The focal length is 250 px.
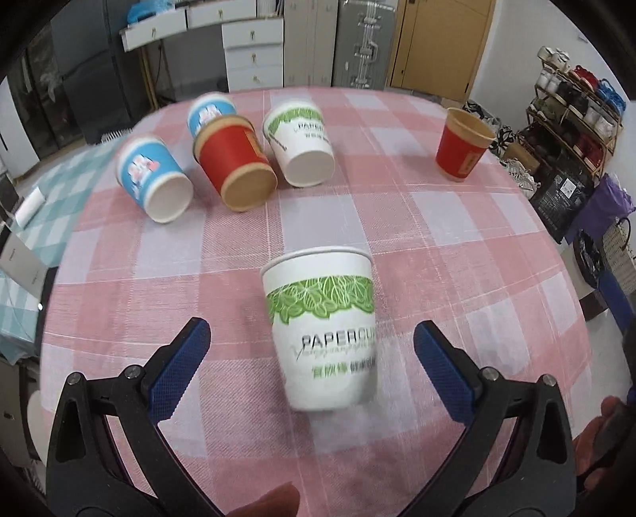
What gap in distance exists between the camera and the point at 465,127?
216 millimetres

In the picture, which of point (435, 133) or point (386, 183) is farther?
point (435, 133)

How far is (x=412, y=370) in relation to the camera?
0.524 ft

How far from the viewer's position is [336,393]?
10.5cm

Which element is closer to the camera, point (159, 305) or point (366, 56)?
point (159, 305)

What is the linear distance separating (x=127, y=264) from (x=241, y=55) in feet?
4.778

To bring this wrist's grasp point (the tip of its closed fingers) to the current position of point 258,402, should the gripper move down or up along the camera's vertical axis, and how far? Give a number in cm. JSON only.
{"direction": "down", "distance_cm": 6.9}

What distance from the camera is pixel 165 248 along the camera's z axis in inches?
8.11

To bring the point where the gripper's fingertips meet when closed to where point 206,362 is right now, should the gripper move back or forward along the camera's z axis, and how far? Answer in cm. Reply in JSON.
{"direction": "forward", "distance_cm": 2.5}

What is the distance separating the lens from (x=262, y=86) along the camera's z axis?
126.3 cm

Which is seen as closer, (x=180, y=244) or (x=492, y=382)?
(x=492, y=382)

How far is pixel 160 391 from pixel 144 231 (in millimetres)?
210

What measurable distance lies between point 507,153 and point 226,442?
1.868m

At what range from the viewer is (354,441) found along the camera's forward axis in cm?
13.0

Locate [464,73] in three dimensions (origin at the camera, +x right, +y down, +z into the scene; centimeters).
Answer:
(150.4, -177.0, 157.5)

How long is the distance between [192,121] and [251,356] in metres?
0.276

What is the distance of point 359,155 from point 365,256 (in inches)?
8.07

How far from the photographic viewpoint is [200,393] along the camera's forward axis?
14.2 centimetres

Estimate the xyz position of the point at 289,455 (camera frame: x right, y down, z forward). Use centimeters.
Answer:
(-1.5, 13.8, 12.3)

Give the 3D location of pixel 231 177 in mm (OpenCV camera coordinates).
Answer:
(-68, -63, 191)

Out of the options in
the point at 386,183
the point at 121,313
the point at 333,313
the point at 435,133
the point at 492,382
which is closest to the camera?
the point at 492,382

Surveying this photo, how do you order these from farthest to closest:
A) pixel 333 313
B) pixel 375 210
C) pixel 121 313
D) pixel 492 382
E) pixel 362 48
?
1. pixel 362 48
2. pixel 375 210
3. pixel 121 313
4. pixel 333 313
5. pixel 492 382

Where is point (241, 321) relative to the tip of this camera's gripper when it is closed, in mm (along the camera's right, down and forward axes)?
(-53, 18, 45)

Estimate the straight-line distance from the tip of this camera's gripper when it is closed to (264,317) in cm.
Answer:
6.2

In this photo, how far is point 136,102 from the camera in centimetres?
113.2

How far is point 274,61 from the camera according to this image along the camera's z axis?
1.118 metres

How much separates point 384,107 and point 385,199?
27.4 cm
